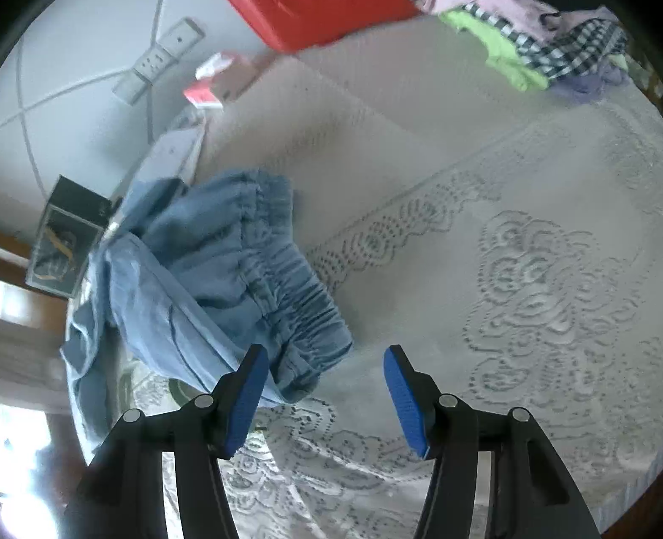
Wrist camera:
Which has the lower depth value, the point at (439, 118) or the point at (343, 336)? The point at (343, 336), I think.
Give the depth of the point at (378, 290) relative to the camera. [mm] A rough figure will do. Maybe 158 millimetres.
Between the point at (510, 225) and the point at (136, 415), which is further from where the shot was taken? The point at (510, 225) lies farther out.
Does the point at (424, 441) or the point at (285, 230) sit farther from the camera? The point at (285, 230) is the farther one.
